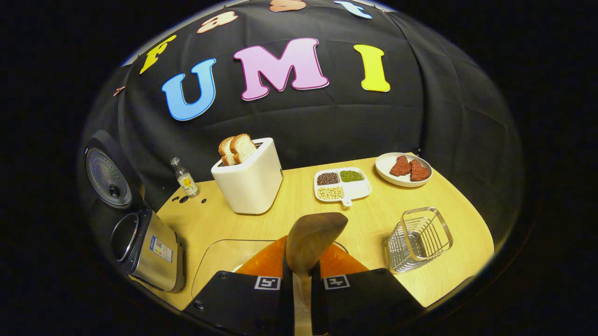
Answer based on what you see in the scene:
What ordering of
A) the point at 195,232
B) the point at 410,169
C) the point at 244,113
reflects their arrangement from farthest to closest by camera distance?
the point at 244,113 > the point at 410,169 > the point at 195,232

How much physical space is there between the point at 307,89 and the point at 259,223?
1.875ft

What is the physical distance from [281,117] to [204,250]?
1.942 feet

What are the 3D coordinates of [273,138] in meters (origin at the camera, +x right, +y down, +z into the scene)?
(-0.112, -0.161, 0.616)

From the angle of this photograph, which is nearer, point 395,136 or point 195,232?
point 195,232

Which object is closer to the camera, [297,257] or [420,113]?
[297,257]

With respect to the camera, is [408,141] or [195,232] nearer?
[195,232]

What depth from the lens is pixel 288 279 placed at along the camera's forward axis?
0.221 feet

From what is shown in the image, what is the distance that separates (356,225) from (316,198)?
138 mm

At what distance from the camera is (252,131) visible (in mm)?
588

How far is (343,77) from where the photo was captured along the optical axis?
507mm

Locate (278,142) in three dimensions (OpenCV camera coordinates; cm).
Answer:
(-9.1, -14.4, 62.7)

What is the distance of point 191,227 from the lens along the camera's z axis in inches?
14.09

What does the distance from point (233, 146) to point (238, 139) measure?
0.099 feet

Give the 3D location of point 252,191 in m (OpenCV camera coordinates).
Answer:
(-0.113, 0.052, 0.339)

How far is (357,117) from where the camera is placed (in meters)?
0.606

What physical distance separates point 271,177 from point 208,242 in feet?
0.921

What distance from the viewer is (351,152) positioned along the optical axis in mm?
689

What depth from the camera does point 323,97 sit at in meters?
0.548

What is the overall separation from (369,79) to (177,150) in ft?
3.331

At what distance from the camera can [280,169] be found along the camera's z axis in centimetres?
50.5

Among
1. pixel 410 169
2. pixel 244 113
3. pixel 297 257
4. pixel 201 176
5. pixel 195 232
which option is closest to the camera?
pixel 297 257

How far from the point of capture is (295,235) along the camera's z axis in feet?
0.272
